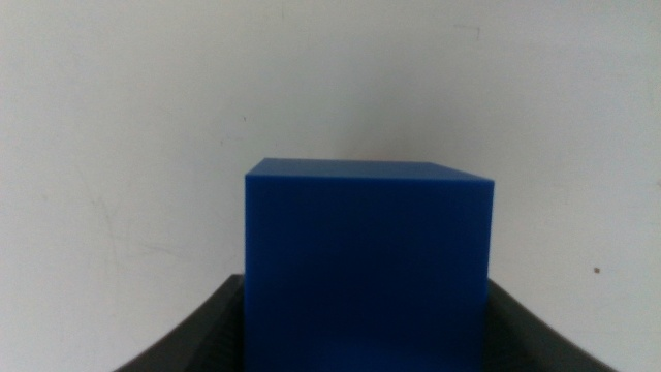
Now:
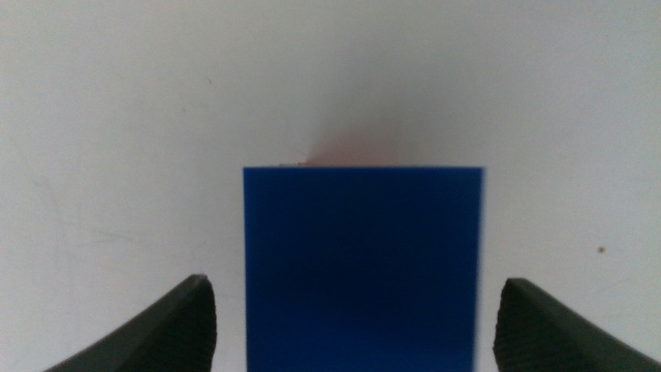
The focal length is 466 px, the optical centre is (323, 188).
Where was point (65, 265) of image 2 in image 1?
[115, 273]
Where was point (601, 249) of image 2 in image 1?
[596, 269]
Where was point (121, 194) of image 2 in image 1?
[164, 213]
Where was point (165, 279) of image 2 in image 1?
[200, 288]
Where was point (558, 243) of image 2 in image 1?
[555, 263]
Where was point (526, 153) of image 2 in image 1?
[524, 180]
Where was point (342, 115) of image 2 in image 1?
[357, 145]
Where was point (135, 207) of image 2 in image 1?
[176, 224]
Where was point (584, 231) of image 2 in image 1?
[579, 253]
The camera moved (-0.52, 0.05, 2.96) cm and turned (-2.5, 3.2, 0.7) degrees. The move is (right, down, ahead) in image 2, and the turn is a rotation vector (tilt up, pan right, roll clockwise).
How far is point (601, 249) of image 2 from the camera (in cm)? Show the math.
Same point in image 1: (596, 269)
Lens distortion: small
Corrected for the turn = (596, 269) rotated by (2.5, -3.2, -0.7) degrees = (561, 243)
Disparity in x = 561 - 601 = -40 px
Pixels from centre = 561 - 323 = 238 px
Depth = (focal length · move right - pixels from centre · move ahead) / disparity = (466 · (-0.52) - 238 · 2.96) / (-40) = (-242.32 - 704.48) / (-40) = -946.8 / (-40) = 23.7 cm
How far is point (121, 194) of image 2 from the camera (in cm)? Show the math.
Same point in image 1: (164, 213)
Lens distortion: small
Corrected for the turn = (164, 213) rotated by (2.5, -3.2, -0.7) degrees = (135, 195)
Disparity in x = 135 - 121 = 14 px
Pixels from centre = 135 - 323 = -188 px
Depth = (focal length · move right - pixels from centre · move ahead) / disparity = (466 · (-0.52) - (-188) · 2.96) / 14 = (-242.32 - (-556.48)) / 14 = 314.16 / 14 = 22.4 cm
